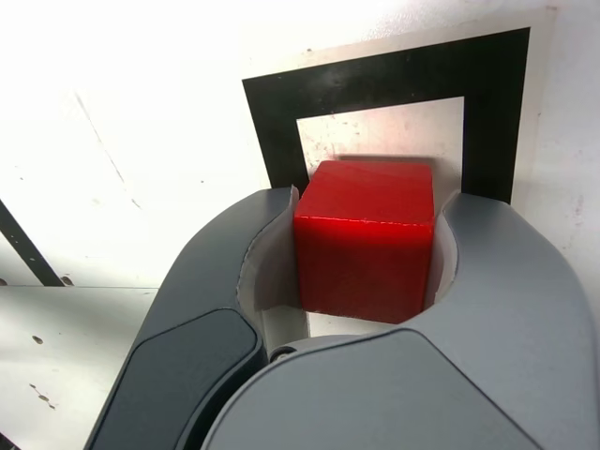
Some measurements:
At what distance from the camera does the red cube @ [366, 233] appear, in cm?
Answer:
~10.6 cm
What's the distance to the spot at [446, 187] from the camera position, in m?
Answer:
~0.147 m
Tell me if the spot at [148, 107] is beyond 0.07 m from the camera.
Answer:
Yes
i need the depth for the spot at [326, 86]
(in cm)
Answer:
~13.5 cm
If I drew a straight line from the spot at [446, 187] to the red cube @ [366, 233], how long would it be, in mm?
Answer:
~60 mm
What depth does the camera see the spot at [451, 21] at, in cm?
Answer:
~11.5 cm
